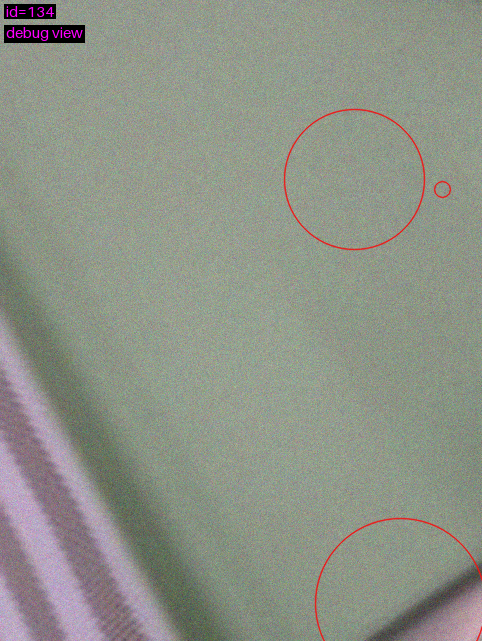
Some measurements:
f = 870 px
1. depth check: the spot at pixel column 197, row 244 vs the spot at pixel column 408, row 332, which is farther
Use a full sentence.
Of the two, the spot at pixel column 197, row 244 and the spot at pixel column 408, row 332, the farther is the spot at pixel column 197, row 244.
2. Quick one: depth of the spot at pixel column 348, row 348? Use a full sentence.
From where the picture was taken, the spot at pixel column 348, row 348 is about 17.8 centimeters away.
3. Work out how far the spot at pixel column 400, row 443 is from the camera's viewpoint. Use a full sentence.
In this image, the depth of the spot at pixel column 400, row 443 is roughly 16.8 centimeters.
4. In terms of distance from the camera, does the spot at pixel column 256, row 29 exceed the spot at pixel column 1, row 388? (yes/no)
No.
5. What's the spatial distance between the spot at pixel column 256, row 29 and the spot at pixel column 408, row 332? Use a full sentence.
The spot at pixel column 256, row 29 and the spot at pixel column 408, row 332 are 8.0 centimeters apart.
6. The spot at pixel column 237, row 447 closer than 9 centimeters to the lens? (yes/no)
No.
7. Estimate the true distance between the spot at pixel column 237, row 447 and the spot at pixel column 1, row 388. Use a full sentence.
The distance of the spot at pixel column 237, row 447 from the spot at pixel column 1, row 388 is about 8.0 centimeters.
